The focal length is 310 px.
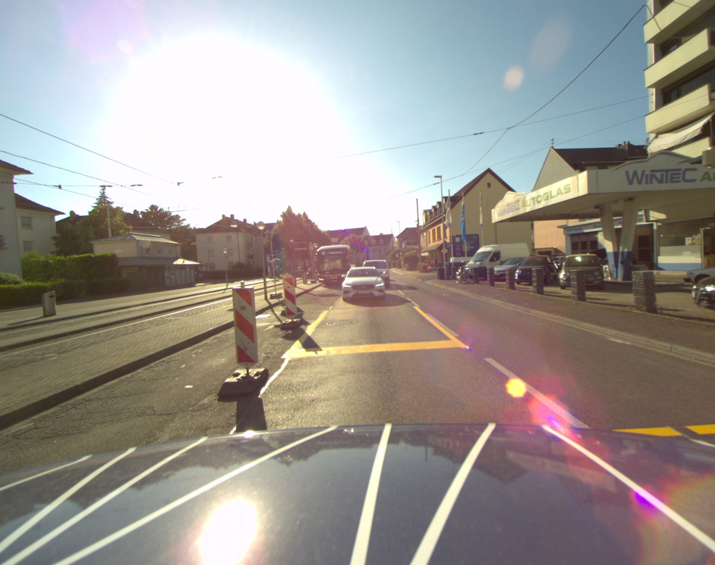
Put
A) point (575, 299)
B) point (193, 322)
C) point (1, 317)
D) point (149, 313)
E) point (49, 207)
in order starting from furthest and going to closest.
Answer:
point (49, 207) → point (1, 317) → point (149, 313) → point (193, 322) → point (575, 299)

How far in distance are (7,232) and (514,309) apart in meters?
35.7

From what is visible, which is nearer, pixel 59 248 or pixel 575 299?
pixel 575 299

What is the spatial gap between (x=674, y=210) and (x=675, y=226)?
2.55 meters

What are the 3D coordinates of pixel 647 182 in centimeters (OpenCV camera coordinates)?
(997, -339, 931)

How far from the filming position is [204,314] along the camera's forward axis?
1333 centimetres

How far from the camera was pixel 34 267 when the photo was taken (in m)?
30.6

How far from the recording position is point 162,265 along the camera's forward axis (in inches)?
1431

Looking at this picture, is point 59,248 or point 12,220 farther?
point 59,248

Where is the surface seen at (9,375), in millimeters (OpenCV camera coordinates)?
(-6368, 1710, 6508)

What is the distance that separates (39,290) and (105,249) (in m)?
14.1

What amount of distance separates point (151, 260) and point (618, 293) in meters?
41.2

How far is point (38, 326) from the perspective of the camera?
1304 centimetres

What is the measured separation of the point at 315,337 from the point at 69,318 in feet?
44.1

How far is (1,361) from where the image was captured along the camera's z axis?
25.5 ft

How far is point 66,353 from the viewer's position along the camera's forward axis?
26.5ft

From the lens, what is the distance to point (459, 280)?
19.0m

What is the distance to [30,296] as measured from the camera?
23.0 m

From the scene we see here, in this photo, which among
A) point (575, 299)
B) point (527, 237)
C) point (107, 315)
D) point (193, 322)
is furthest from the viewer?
point (527, 237)

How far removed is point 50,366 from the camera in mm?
6983

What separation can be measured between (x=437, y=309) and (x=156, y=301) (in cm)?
1820

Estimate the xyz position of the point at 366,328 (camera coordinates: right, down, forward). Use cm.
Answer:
(30, 118, 794)

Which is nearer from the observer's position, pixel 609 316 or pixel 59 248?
pixel 609 316
